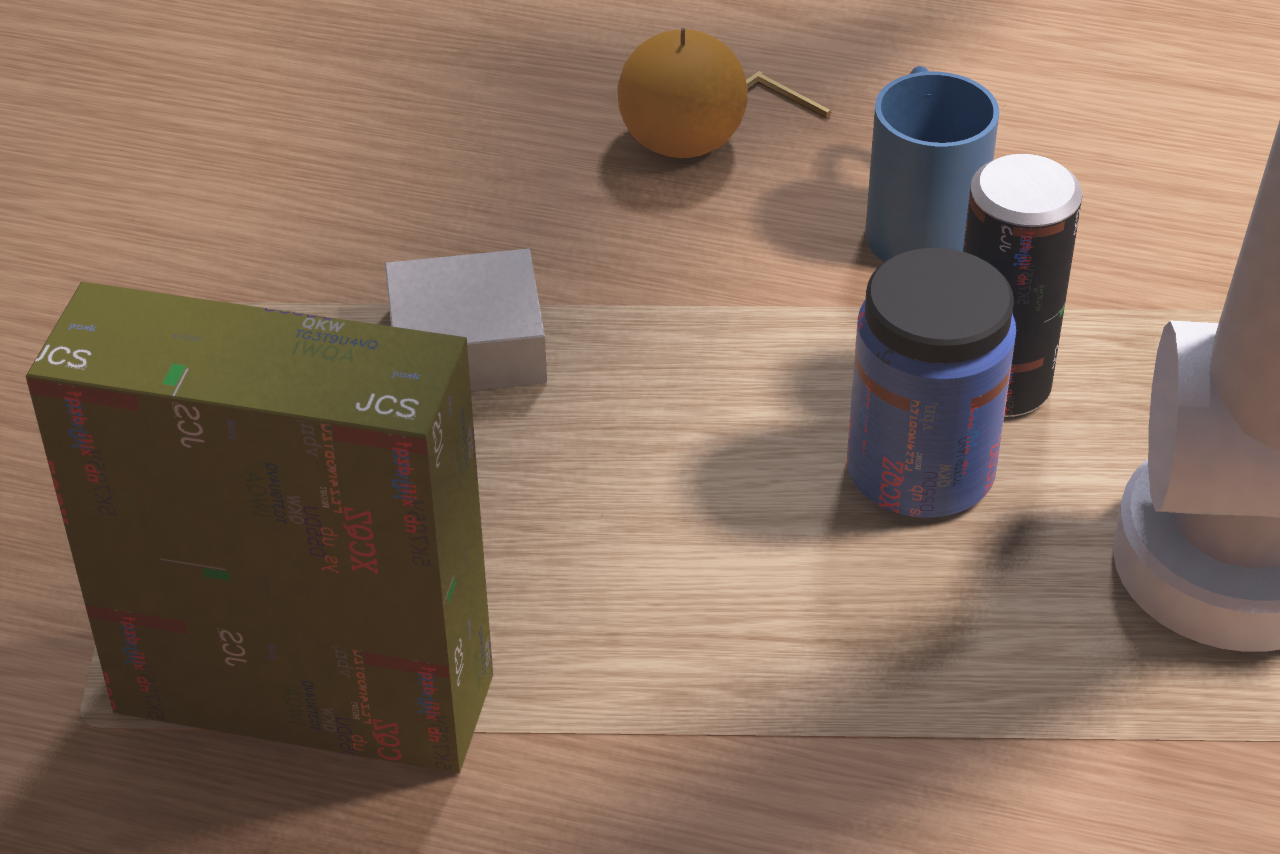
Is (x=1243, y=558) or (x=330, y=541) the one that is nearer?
(x=330, y=541)

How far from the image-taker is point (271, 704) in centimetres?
104.0

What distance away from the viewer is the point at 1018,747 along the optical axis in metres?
1.06

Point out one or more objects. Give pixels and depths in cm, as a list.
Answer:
- mug [922, 172]: 123.8 cm
- box [476, 311]: 121.5 cm

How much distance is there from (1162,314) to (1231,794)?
1.033 feet

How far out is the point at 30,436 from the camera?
3.941ft

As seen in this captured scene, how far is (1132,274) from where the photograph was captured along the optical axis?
1.28m

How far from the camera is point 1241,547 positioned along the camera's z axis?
3.531ft

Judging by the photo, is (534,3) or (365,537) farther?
(534,3)

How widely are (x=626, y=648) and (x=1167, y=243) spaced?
415 mm

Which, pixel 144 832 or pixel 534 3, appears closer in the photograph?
pixel 144 832

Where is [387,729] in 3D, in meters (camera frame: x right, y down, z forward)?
(-0.111, 0.132, 1.035)

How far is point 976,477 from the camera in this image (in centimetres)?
113.9

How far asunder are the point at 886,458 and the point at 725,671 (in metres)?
0.13

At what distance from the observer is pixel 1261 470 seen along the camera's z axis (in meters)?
1.03

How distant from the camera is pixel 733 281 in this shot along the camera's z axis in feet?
4.21

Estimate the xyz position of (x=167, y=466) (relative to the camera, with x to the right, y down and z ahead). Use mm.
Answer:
(-189, 16, 943)

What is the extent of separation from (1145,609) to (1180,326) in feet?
0.46
